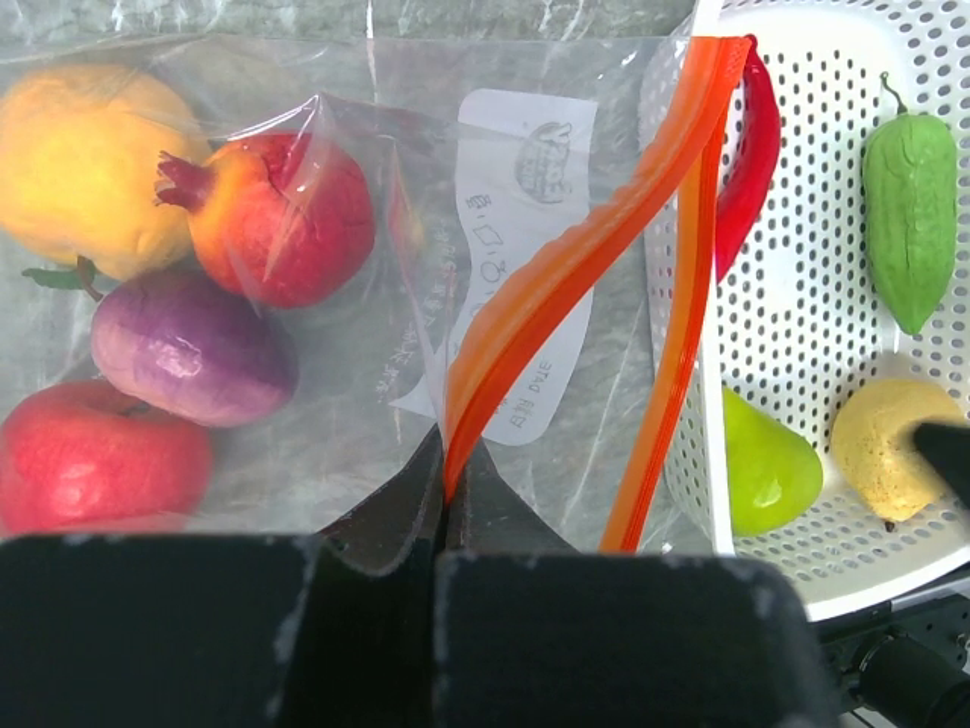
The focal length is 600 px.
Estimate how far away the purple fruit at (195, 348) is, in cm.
22.7
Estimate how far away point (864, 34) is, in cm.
36.0
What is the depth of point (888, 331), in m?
0.410
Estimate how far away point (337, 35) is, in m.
0.280
